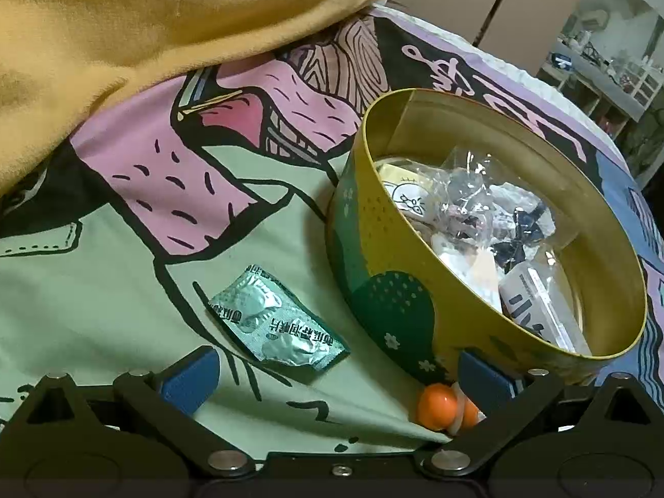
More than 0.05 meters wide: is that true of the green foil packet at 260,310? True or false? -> false
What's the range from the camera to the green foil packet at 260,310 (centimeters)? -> Roughly 19.3 centimeters from the viewpoint.
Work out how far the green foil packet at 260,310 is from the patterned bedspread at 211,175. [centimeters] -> About 11.7 centimeters, straight-line.
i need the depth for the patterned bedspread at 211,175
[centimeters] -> Estimated at 25.4 centimeters.
